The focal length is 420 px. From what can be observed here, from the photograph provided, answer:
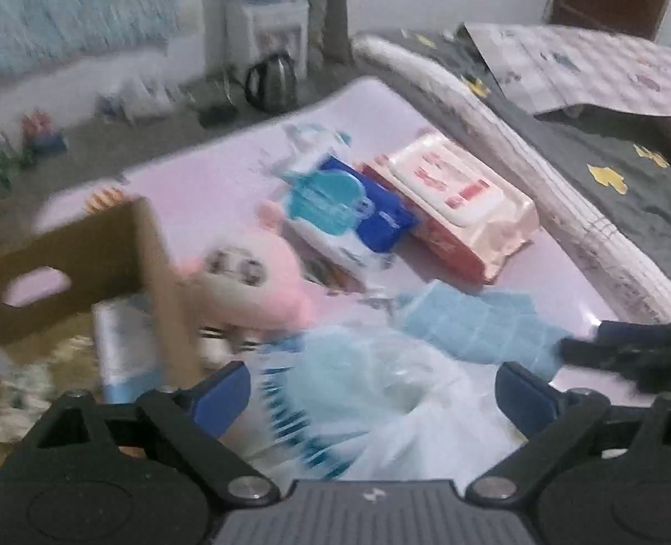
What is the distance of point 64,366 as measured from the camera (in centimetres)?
30.4

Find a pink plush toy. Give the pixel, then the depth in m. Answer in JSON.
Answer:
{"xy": [258, 285], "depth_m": 0.326}

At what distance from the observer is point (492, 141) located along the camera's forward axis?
0.472 metres

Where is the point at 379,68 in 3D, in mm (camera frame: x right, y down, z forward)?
(67, -337, 625)

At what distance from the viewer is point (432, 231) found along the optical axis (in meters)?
0.393

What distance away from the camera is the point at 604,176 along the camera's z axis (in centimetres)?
46.8

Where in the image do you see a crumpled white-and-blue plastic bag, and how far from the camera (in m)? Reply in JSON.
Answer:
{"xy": [385, 391], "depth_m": 0.240}

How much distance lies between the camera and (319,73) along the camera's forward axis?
5.358 ft

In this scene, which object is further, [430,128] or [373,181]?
[430,128]

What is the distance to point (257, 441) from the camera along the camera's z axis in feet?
0.793

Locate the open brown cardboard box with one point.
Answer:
(141, 246)

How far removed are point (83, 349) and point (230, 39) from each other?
1541 millimetres

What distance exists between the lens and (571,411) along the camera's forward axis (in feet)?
0.256

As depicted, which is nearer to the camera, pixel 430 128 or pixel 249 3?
pixel 430 128

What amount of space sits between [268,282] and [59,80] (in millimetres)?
1577

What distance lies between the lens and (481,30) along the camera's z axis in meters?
0.664

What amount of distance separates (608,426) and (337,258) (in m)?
0.323

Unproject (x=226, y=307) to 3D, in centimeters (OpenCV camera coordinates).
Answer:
(-9.0, 2.8, 33.4)

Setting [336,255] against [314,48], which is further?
[314,48]
